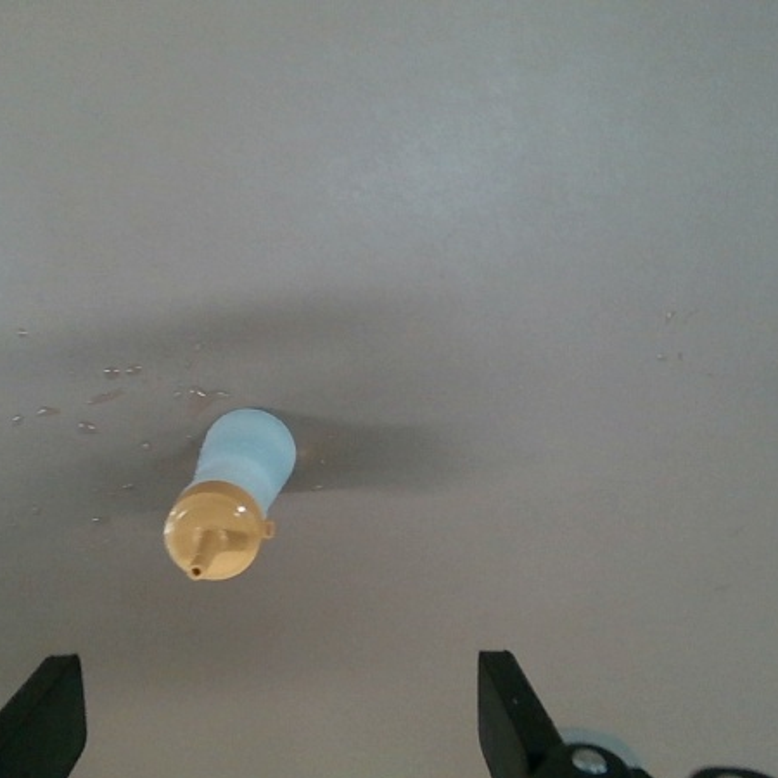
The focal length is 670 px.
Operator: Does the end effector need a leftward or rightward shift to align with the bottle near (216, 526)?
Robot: left
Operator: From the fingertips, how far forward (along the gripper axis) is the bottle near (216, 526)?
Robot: about 19.9 cm
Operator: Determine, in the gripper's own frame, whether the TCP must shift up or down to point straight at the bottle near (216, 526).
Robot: down
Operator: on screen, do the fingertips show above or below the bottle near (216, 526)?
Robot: below
